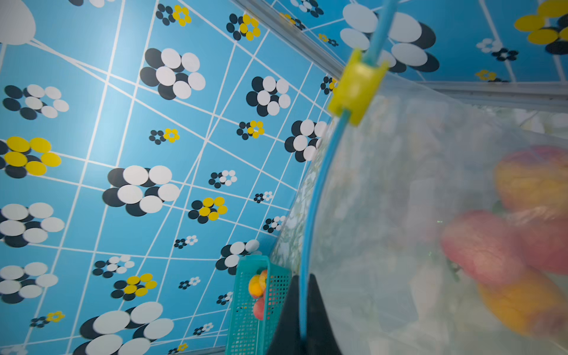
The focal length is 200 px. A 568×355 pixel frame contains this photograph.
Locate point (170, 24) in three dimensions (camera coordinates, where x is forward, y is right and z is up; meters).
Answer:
(0.471, -0.297, 0.332)

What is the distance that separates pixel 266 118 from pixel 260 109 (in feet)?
0.107

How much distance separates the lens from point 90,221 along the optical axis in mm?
529

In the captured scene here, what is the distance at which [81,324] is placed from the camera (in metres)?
0.602

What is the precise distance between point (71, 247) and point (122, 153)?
0.278m

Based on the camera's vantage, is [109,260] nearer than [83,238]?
No

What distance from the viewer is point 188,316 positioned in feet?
2.521

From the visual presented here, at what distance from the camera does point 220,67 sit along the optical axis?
545mm

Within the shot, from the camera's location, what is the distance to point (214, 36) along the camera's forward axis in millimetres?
515

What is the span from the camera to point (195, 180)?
617 mm

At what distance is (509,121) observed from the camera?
31.7cm

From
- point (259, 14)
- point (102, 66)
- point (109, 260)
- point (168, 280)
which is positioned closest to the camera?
point (102, 66)

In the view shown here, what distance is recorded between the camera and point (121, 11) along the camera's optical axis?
0.429 meters

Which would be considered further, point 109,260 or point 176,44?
point 109,260

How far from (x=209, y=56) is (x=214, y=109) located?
0.417 ft

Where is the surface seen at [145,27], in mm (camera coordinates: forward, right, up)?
(454, -345, 313)

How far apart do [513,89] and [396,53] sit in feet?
0.701

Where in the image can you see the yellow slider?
(356, 86)
